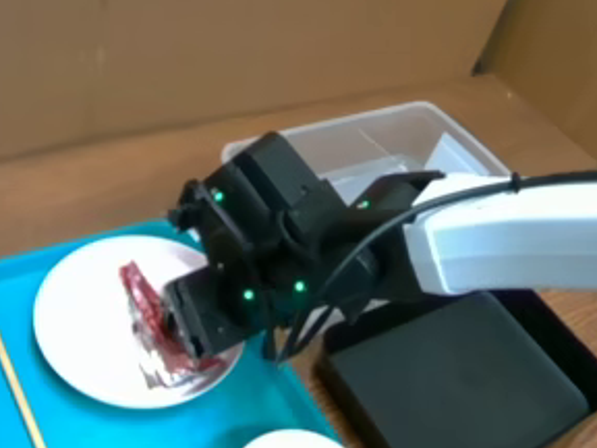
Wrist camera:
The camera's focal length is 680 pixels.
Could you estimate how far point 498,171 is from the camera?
Approximately 78.1 cm.
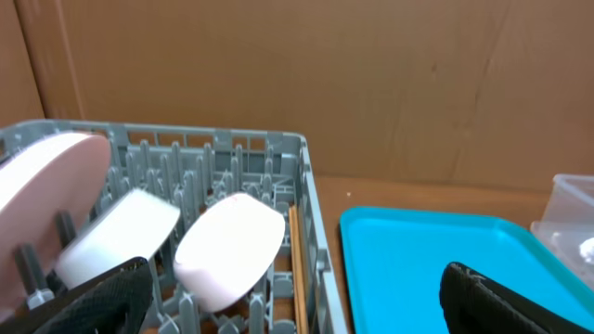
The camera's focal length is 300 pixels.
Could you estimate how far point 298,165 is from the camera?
Approximately 53.7 cm.
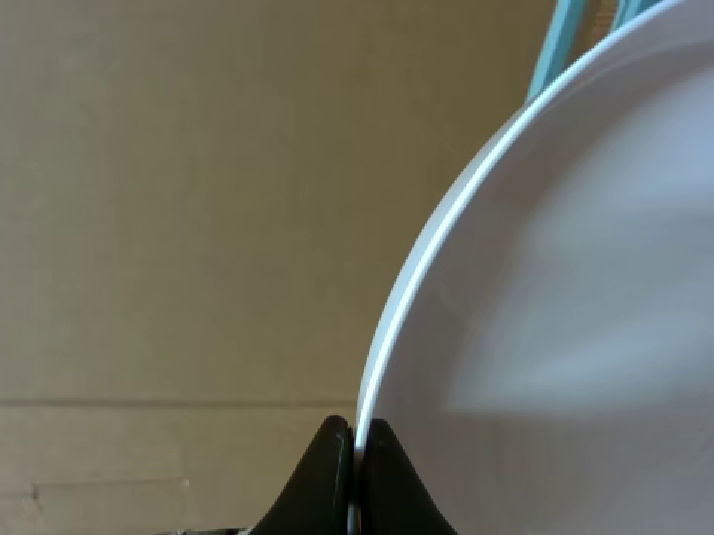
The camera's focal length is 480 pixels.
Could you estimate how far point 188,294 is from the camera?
Approximately 35.7 cm.
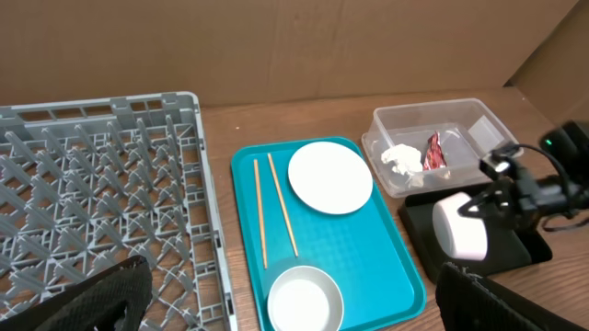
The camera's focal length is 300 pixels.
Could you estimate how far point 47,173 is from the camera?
Approximately 57.3 cm.
